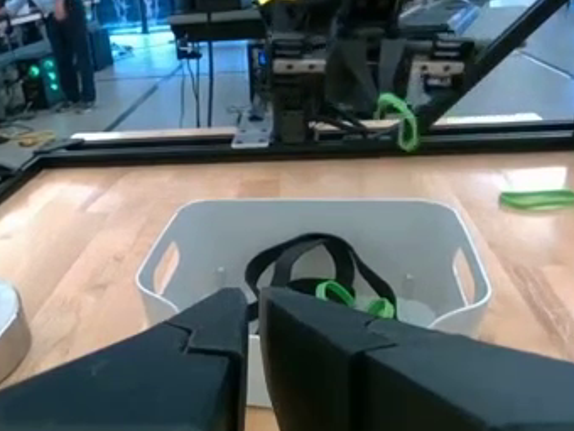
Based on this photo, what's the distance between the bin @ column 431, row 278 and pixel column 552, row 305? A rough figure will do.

96 millimetres

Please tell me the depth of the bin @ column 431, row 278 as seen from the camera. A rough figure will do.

411 millimetres

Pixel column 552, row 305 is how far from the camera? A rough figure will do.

435 millimetres

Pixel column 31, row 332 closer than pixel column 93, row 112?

Yep

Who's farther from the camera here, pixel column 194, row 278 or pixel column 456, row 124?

Pixel column 456, row 124

